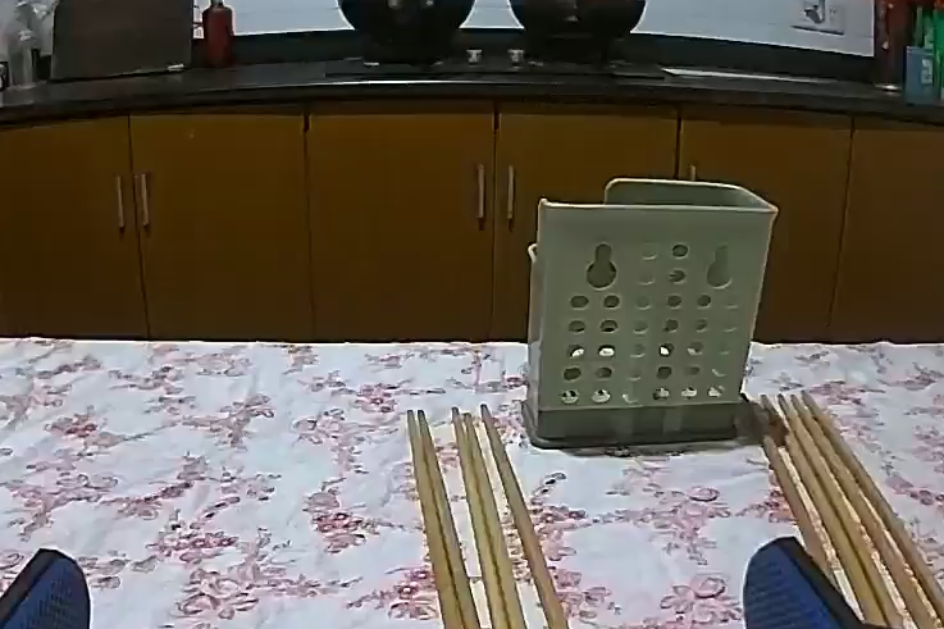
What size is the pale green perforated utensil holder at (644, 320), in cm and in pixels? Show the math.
True span: about 15.8 cm
Edges: (643, 445), (657, 180)
Apparent span = sqrt((657 - 643)^2 + (445 - 180)^2) = 265 px
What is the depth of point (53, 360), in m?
0.562
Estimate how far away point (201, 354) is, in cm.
58.0
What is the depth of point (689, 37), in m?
1.992
